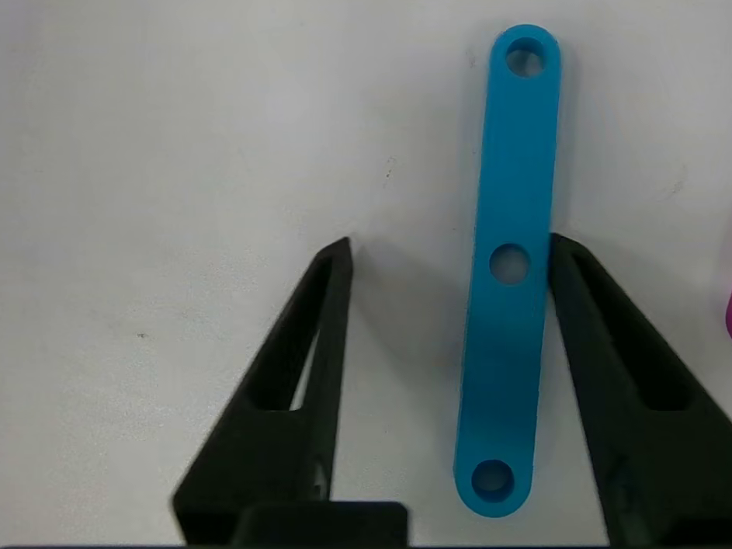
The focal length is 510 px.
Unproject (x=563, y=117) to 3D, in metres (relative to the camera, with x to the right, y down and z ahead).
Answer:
(0.051, -0.040, 0.127)

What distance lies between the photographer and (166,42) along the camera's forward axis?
14.1 cm

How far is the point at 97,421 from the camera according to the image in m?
0.135

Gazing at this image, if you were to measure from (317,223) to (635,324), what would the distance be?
79 mm

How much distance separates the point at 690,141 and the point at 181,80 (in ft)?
0.440

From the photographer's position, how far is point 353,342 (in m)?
0.129

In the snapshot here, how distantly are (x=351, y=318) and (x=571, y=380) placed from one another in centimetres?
5.6

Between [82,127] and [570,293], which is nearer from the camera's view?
[570,293]

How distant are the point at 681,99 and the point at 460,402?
3.76 inches

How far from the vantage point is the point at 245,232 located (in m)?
0.134

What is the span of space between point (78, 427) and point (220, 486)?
0.077 meters

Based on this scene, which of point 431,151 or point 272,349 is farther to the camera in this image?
point 431,151

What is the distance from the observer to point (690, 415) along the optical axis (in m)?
0.081

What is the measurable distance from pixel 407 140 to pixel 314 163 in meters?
0.025

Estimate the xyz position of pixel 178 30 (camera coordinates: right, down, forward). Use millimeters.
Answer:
(-50, -65, 141)

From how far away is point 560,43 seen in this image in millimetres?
128

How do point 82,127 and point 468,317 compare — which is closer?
point 468,317

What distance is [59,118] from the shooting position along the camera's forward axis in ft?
0.469

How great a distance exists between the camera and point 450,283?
12.7 centimetres

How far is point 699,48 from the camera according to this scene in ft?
0.405

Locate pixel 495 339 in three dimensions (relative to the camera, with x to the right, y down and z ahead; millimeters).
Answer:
(31, 16, 118)
